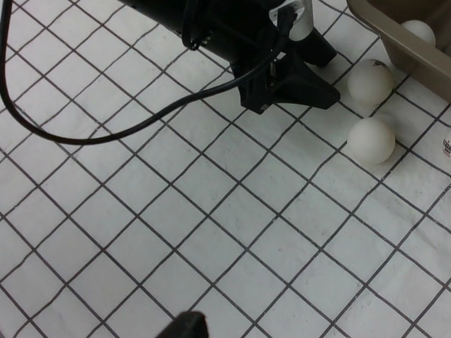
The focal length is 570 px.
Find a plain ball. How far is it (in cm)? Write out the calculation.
Location: (371, 135)
Opposite edges: (350, 155), (390, 128)
Size in pixels = sqrt((390 - 350)^2 + (155 - 128)^2) = 48 px
Real size: about 3.4 cm
Distance = focal length * real size / size in pixels = 570 * 3.4 / 48 = 40.4 cm
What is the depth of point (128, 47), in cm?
48.1
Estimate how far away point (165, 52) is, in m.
0.48
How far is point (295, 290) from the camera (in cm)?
38.5
